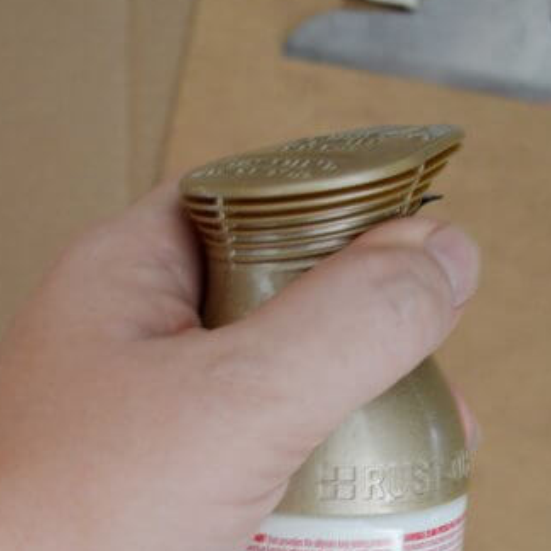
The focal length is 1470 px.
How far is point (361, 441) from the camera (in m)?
0.38
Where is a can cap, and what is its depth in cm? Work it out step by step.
Pixel: (313, 193)
Edges: (194, 223), (456, 148)
Size in the image = sqrt((456 - 194)**2 + (223 - 148)**2) = 273 px
True size ~ 6.9 cm
Distance = focal length * true size / size in the image = 1470 * 6.9 / 273 = 37.2 cm
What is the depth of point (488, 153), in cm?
53.5
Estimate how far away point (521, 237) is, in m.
0.54
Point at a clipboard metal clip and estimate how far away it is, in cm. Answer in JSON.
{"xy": [488, 21], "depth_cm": 53.0}
